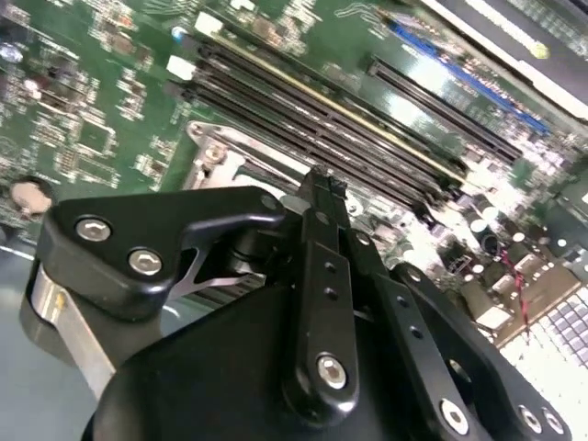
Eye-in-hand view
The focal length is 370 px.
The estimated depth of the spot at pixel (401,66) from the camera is seventeen centimetres.
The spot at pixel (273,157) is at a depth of nineteen centimetres.
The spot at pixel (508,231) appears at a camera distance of twenty-one centimetres.
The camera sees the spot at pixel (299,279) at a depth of nine centimetres.
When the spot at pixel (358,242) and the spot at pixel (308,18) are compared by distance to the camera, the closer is the spot at pixel (358,242).
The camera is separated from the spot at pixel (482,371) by nine centimetres.
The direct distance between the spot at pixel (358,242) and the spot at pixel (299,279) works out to four centimetres.
